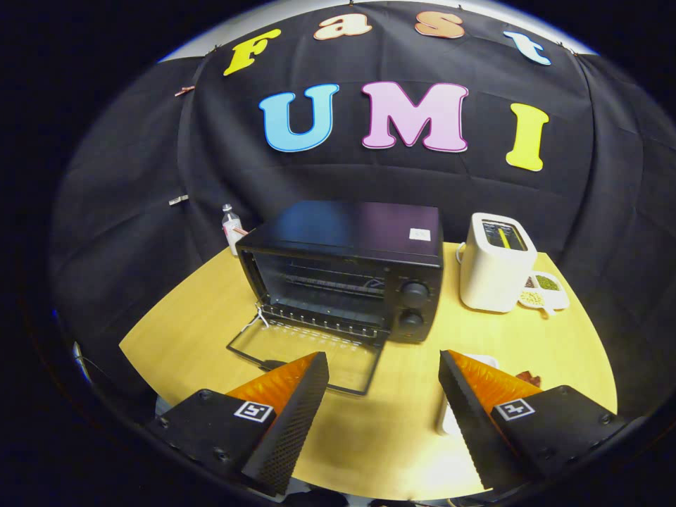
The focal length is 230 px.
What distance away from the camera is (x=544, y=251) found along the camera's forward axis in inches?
26.63

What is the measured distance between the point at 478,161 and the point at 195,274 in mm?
1046

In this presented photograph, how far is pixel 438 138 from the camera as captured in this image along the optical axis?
614mm

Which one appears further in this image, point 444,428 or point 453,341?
point 453,341

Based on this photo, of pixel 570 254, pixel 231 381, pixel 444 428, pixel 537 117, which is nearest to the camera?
pixel 444 428

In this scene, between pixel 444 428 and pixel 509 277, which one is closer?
pixel 444 428

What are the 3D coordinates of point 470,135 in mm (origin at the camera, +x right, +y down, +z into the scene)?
(406, -457, 569)

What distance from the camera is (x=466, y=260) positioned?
1.399 feet

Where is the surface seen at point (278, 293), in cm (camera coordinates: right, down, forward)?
(-13.0, 9.7, 47.9)

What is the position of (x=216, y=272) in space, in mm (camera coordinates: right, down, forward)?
(-395, 65, 667)

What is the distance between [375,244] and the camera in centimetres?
32.0

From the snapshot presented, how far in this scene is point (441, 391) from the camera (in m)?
0.259

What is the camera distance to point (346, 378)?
0.319 meters

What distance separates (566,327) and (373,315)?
0.416 m

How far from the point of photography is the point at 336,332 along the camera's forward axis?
1.348 ft

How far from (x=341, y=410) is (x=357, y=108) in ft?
2.984

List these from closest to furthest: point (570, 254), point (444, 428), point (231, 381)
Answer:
point (444, 428), point (231, 381), point (570, 254)

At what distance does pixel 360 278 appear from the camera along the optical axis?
1.563ft

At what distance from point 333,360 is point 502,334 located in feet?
1.032

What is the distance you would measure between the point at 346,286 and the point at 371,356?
0.581 ft

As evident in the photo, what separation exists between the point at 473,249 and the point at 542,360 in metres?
0.280

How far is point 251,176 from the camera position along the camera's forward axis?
859 mm

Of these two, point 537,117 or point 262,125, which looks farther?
point 262,125
